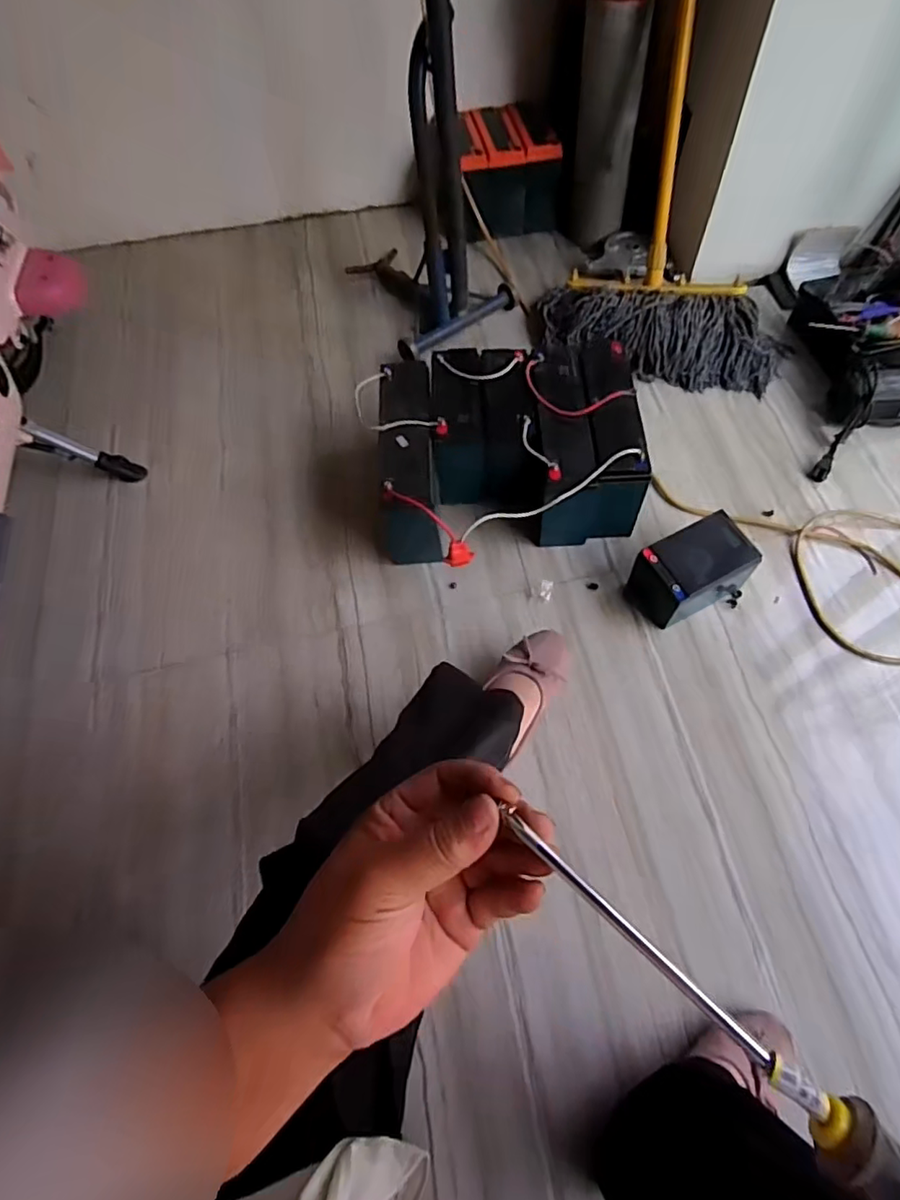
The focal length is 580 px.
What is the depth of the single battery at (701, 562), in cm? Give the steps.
Endpoints: (630, 604), (751, 542)
True size ≈ 20.5 cm
Size in pixels = √((751 − 630)² + (604 − 542)²) = 136 px
Distance = focal length × true size / size in pixels = 580 × 20.5 / 136 = 87.4 cm
